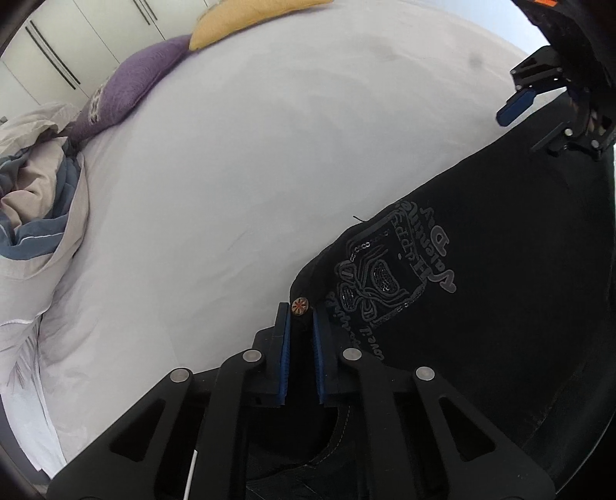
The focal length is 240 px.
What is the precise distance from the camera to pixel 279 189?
248 mm

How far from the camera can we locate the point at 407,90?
0.897ft

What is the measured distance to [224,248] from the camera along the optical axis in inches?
9.35

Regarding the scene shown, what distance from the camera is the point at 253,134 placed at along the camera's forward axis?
28.8 cm

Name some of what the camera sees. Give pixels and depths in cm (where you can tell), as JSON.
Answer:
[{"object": "metal button", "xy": [299, 305]}, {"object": "white bed", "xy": [269, 173], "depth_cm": 25.9}, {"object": "grey printed emblem", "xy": [389, 277]}]

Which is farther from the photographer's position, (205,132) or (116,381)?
(205,132)

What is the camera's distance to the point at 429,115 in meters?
0.250

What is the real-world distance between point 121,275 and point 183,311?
0.144 metres

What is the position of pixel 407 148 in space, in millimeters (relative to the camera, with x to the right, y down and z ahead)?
(125, -119, 237)

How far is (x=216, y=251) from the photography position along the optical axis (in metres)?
0.238

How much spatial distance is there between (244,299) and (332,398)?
163 millimetres

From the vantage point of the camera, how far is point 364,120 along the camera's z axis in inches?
10.36

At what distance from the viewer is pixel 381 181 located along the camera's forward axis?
0.752 feet

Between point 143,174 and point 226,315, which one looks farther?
point 143,174

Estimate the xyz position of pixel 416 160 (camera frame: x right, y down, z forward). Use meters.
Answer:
(0.132, -0.102, 0.231)

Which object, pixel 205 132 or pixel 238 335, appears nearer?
pixel 238 335

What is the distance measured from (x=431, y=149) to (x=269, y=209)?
8.00 inches
